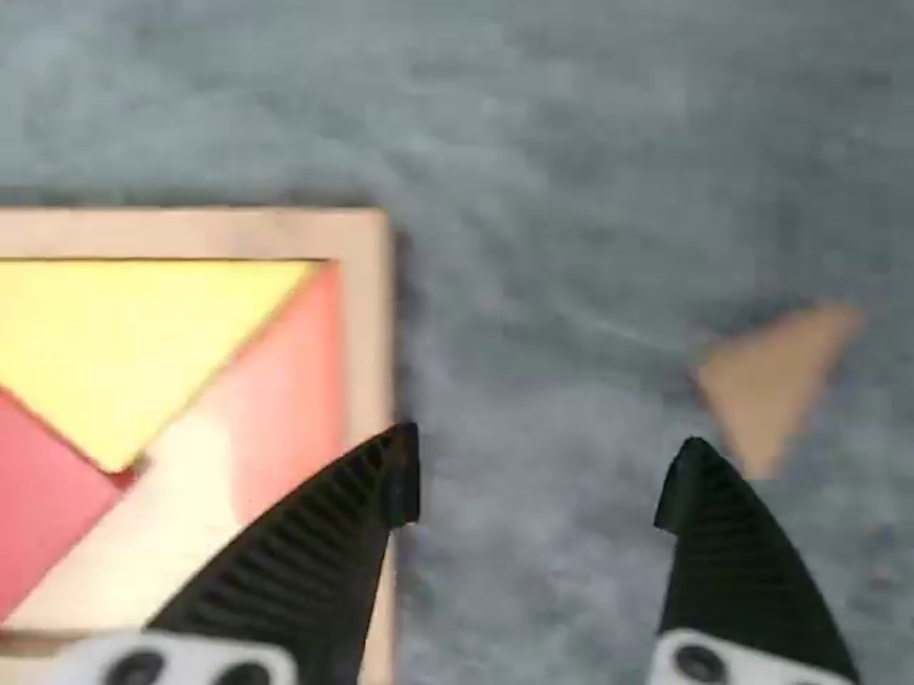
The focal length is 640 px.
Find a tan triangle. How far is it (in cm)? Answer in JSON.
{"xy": [771, 377], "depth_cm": 14.3}
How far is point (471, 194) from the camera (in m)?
0.139
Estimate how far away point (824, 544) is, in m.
0.164
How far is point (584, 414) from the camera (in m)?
0.154
